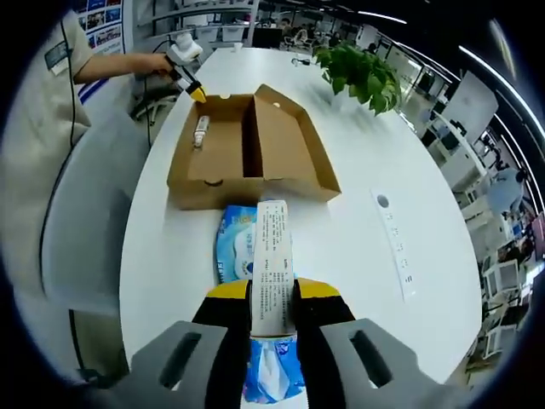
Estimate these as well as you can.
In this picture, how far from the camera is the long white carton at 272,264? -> approximately 4.6 inches
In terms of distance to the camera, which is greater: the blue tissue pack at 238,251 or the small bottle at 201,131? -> the small bottle
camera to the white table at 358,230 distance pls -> approximately 13.7 inches
